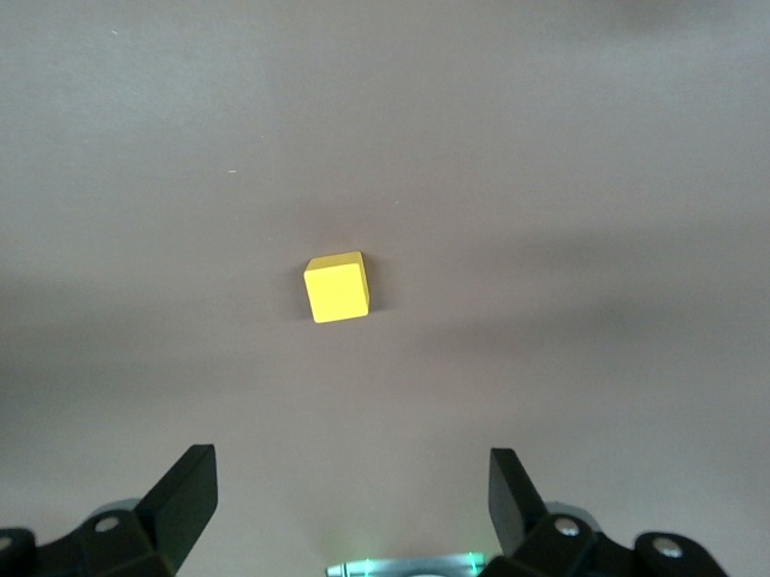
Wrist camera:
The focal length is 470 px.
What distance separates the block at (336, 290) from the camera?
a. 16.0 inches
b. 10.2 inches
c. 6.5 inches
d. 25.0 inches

a.

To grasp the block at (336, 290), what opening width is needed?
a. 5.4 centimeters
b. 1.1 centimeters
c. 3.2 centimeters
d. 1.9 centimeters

a.

